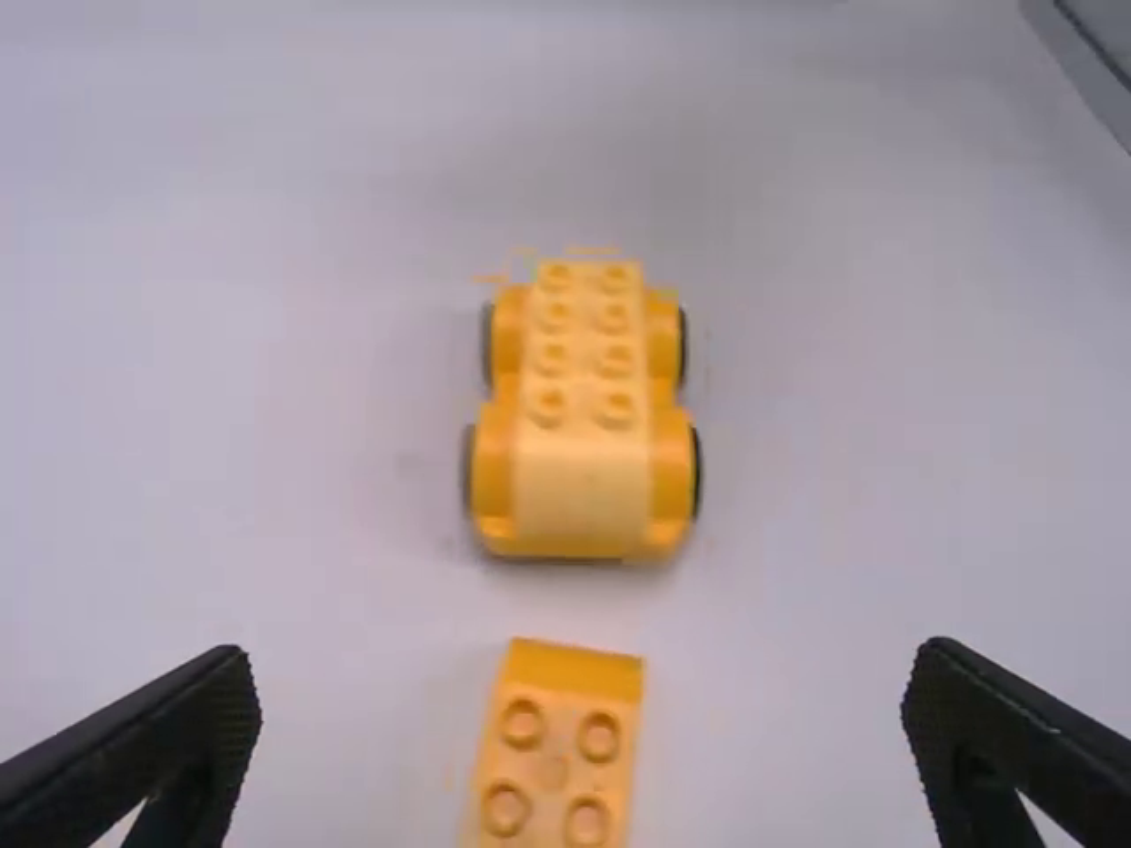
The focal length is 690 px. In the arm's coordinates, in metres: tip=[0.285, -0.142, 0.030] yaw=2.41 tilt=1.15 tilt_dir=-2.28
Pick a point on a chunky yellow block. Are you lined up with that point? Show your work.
Chunky yellow block: at (562, 716)
Where the gripper would land if it went straight down: (598, 771)
Error right in the picture ≈ -0.007 m
Error up in the picture ≈ 0.011 m
Picture right, in the arm's axes = (cos(yaw), sin(yaw)) = (cos(2.41), sin(2.41)) = (-0.744, 0.668)
Picture up, in the arm's axes = (-sin(yaw), cos(yaw)) = (-0.668, -0.744)
Move = error right × picture right + error up × picture up = -0.007 × (-0.744, 0.668) + 0.011 × (-0.668, -0.744) = (-0.002, -0.013) m
Goal = tip + move = (0.285, -0.142) + (-0.002, -0.013) = (0.283, -0.155) m
Length of the move = √((-0.002)² + (-0.013)²) = 0.013 m
Lined up (within 0.02 m)? 0.013 < 0.02, so yes
